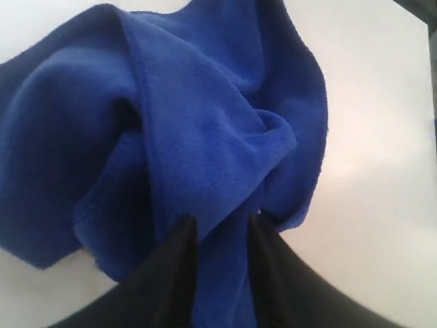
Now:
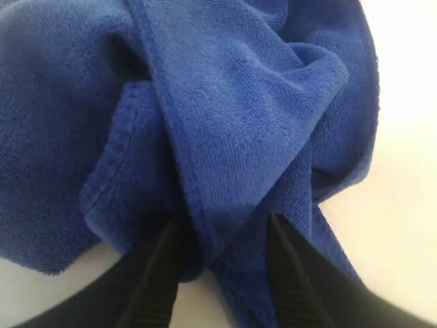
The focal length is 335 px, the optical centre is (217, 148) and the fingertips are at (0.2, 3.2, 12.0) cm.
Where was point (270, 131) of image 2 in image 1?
[226, 181]
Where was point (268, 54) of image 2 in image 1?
[238, 118]
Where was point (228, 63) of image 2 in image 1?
[204, 124]
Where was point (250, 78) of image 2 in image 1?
[218, 139]
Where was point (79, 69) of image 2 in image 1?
[92, 120]
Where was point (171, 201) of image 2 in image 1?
[142, 223]
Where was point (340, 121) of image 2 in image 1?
[289, 176]
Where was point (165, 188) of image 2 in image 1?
[139, 212]
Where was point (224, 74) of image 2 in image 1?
[199, 133]
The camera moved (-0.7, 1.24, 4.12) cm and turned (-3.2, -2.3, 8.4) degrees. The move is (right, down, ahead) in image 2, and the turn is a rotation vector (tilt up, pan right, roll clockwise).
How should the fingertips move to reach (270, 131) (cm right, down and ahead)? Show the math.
In image 1: (226, 181)
Lens distortion: small
Without the rotation = (226, 181) rotated by (3.2, 2.3, -8.4) degrees = (243, 160)
Shift in y = 160 − 131 = 29 px
Pixels from centre = 160 − 148 = 12 px
Depth = (focal length × move down − pixels from centre × move ahead) ÷ shift = (335 × 1.24 − 12 × 4.12) ÷ 29 = (415.4 − 49.44) ÷ 29 = 365.96 ÷ 29 = 12.6 cm
Right of the camera = (x − centre x) × depth ÷ focal length = (270 − 217) × 12.6 ÷ 335 = 2.0 cm
Down from the camera = (y − centre y) × depth ÷ focal length = (131 − 148) × 12.6 ÷ 335 = -0.6 cm
Offset = (right, down, depth) − fingertips = (2.0, -0.6, 12.6) − (0.2, 3.2, 12.0) = (1.8, -3.8, 0.6) cm
Would the fingertips close on that exact spot? no
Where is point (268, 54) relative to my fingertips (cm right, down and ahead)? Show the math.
In image 1: (238, 118)
Lens distortion: small
Without the rotation = (238, 118) rotated by (3.2, 2.3, -8.4) degrees = (246, 95)
Shift in y = 95 − 54 = 41 px
Pixels from centre = 95 − 148 = -53 px
Depth = (focal length × move down − pixels from centre × move ahead) ÷ shift = (335 × 1.24 − (-53) × 4.12) ÷ 41 = (415.4 − (-218.36)) ÷ 41 = 633.76 ÷ 41 = 15.5 cm
Right of the camera = (x − centre x) × depth ÷ focal length = (268 − 217) × 15.5 ÷ 335 = 2.4 cm
Down from the camera = (y − centre y) × depth ÷ focal length = (54 − 148) × 15.5 ÷ 335 = -4.3 cm
Offset = (right, down, depth) − fingertips = (2.4, -4.3, 15.5) − (0.2, 3.2, 12.0) = (2.2, -7.5, 3.5) cm
Would the fingertips close on that exact spot? no
